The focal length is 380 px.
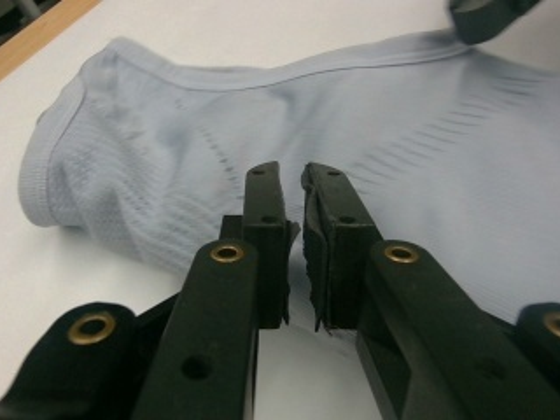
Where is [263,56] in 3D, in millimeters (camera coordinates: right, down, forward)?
(-11, -101, 249)

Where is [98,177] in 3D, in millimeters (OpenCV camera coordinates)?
(-72, -13, 147)

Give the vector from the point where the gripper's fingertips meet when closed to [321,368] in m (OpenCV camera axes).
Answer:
(0.009, 0.054, 0.024)

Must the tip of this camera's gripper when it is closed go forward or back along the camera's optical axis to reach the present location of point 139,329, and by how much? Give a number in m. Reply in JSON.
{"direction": "back", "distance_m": 0.050}

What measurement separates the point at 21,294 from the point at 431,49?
8.72 inches

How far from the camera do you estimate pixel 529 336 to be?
58 mm

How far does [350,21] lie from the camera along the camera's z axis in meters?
0.259

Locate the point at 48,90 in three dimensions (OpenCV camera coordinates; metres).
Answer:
(-0.166, -0.086, 0.264)

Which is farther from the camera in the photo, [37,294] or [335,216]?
[37,294]

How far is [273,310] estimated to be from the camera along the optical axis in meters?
0.081

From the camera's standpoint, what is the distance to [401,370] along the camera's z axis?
7.0 cm

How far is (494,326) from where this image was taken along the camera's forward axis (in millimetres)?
57

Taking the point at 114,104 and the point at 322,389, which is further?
the point at 114,104

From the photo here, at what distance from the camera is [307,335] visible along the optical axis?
0.470 feet

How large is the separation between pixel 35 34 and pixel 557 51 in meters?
0.428

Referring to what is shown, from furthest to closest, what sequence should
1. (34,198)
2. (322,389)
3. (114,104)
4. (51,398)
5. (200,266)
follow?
1. (114,104)
2. (34,198)
3. (322,389)
4. (200,266)
5. (51,398)

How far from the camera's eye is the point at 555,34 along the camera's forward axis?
8.77 inches

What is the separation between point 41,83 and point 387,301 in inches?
11.94

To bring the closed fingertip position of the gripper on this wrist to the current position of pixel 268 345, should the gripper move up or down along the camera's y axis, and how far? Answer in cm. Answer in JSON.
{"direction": "down", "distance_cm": 4.9}

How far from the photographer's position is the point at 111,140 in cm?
15.9

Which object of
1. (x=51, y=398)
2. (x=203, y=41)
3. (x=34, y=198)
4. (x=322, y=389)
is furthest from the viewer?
(x=203, y=41)

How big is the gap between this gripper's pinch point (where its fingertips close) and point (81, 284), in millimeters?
116

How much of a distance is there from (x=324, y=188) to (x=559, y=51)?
20.5 cm

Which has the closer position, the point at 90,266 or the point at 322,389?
the point at 322,389

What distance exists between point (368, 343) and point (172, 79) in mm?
175

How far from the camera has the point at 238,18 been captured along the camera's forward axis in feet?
0.924
